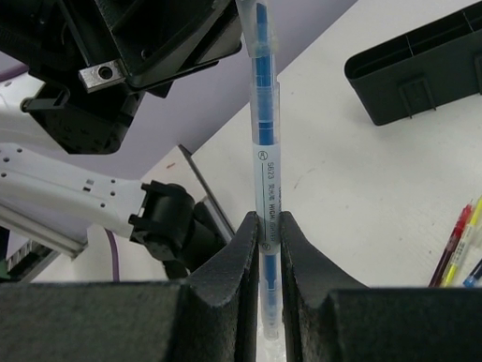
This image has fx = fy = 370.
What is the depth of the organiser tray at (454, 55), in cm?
47.7
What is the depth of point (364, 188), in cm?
49.4
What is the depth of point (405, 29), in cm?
62.9
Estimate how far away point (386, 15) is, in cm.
68.0
